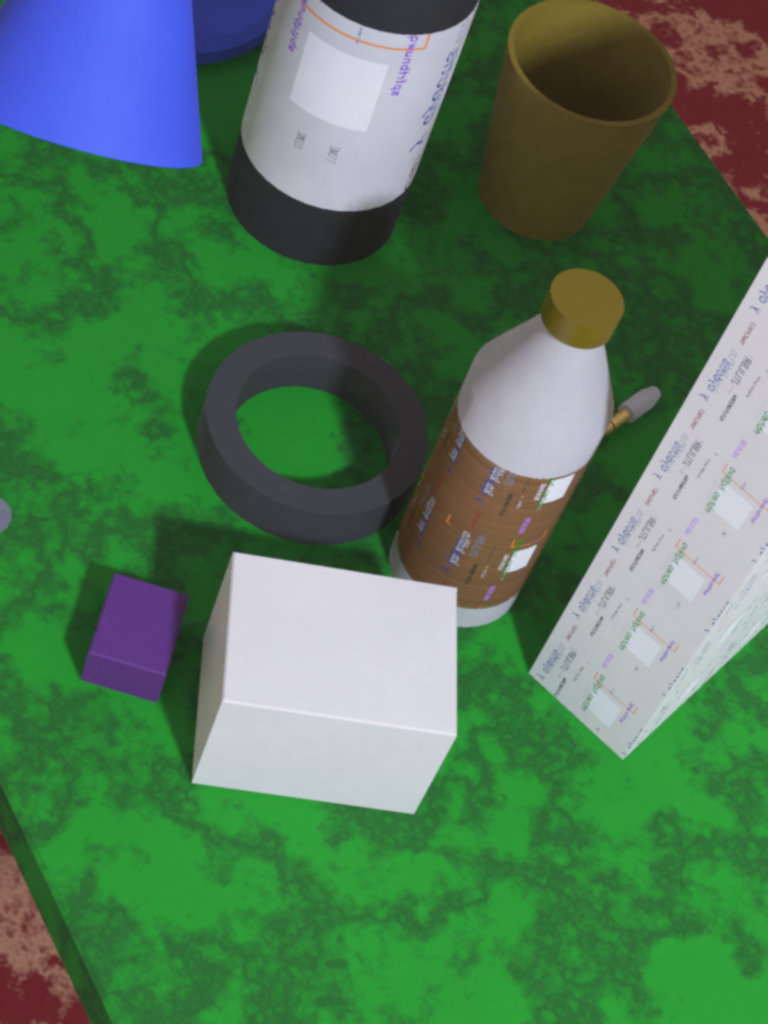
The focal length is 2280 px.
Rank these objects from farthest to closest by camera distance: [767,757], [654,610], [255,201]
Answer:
1. [255,201]
2. [767,757]
3. [654,610]

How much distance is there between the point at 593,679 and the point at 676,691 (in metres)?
0.036

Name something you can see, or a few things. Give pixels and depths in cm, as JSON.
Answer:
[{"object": "box", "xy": [326, 684], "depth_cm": 90.1}]

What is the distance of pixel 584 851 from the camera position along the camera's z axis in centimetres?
96.6

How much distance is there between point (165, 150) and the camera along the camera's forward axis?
871 mm

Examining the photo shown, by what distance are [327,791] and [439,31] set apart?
1.107 feet

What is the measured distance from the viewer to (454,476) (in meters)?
0.948

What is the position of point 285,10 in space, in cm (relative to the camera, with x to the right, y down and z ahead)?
(-4.4, -22.6, 102.6)

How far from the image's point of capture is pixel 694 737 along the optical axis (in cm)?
101.4

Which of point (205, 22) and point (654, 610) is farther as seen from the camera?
point (205, 22)

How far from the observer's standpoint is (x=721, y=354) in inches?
32.62

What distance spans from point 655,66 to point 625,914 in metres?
0.430

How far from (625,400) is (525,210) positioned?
11.2cm

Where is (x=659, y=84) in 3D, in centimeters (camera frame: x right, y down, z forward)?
(13.6, -21.2, 112.8)

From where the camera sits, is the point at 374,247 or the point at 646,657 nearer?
the point at 646,657

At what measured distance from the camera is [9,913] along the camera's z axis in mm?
1824

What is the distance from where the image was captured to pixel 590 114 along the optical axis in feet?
3.850

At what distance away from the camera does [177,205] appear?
3.676 ft
